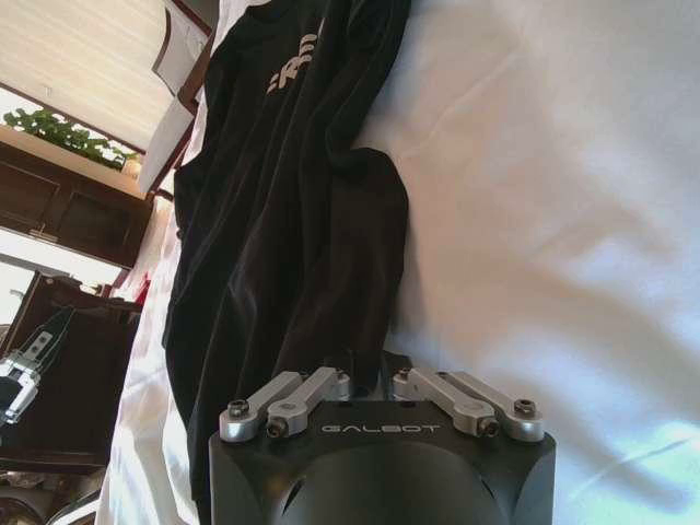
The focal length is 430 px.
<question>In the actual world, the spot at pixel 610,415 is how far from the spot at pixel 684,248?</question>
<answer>6.3 cm</answer>
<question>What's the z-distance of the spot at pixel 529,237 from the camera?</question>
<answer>19.2 cm</answer>
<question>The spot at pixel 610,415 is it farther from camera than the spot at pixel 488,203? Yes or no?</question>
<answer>No</answer>
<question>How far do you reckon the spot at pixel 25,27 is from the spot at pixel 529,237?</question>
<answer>449.2 cm</answer>
